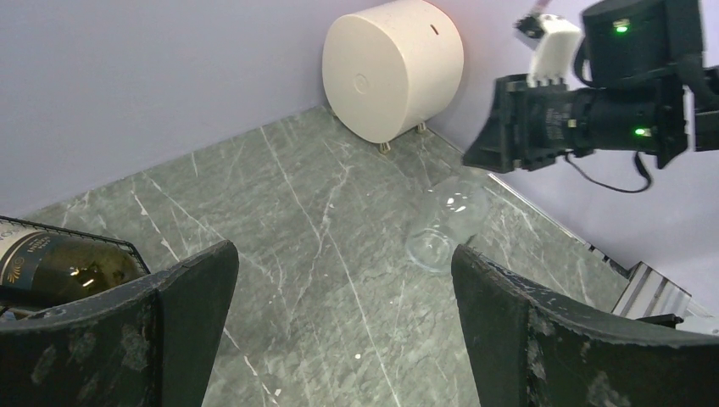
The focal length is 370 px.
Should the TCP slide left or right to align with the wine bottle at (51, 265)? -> left
